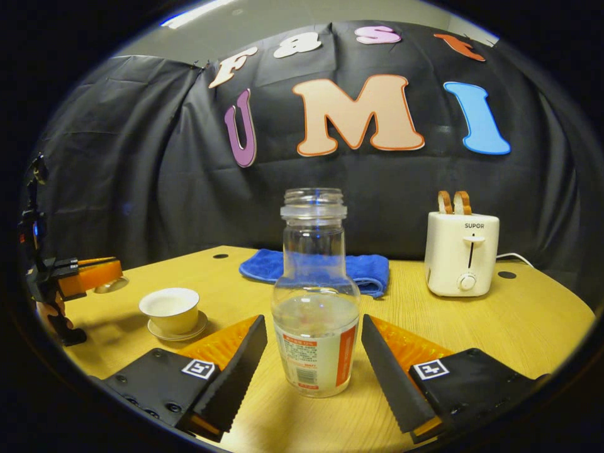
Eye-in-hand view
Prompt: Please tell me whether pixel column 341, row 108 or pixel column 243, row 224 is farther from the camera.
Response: pixel column 243, row 224

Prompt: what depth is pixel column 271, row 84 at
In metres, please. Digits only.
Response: 0.570

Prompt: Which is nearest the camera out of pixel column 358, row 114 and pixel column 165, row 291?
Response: pixel column 165, row 291

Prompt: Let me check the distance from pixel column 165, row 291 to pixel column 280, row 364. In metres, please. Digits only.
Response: 0.194

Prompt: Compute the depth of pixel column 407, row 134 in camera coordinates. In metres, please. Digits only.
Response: 0.400

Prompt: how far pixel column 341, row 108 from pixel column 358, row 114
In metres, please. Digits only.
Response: 0.058

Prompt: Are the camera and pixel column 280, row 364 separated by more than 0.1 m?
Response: yep

